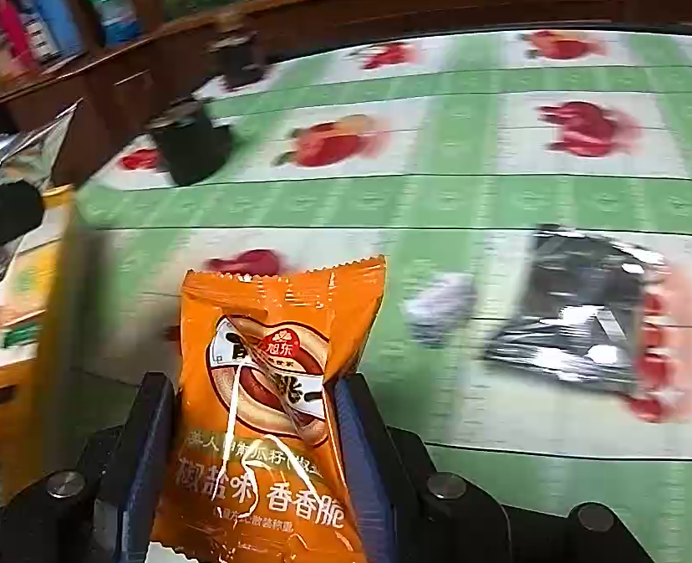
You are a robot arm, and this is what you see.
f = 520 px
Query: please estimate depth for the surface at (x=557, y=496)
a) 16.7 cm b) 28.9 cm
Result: a
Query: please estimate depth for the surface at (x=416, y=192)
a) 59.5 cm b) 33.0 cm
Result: b
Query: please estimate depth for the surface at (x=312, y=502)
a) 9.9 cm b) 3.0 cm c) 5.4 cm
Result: a
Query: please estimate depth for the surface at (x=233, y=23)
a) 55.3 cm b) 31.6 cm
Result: a
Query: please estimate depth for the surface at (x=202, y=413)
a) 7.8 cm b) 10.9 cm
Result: b
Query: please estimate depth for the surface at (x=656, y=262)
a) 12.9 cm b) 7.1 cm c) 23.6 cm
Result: c
